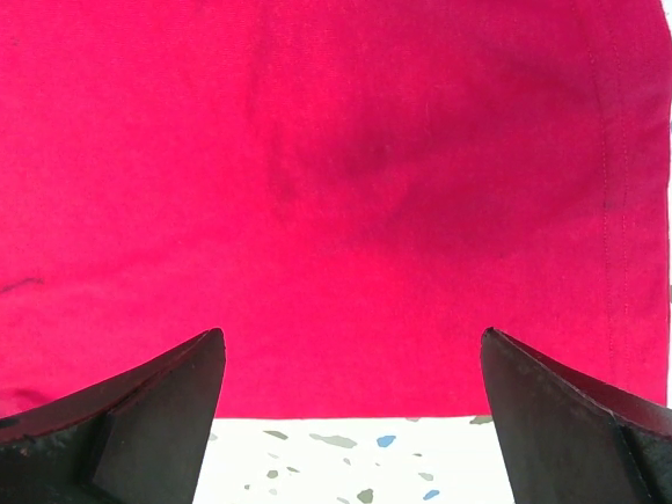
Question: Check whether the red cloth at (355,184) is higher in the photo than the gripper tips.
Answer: Yes.

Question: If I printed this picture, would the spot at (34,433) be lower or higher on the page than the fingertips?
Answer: In the picture, the spot at (34,433) appears lower than the fingertips.

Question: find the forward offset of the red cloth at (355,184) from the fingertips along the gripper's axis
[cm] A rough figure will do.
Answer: 7 cm or so.

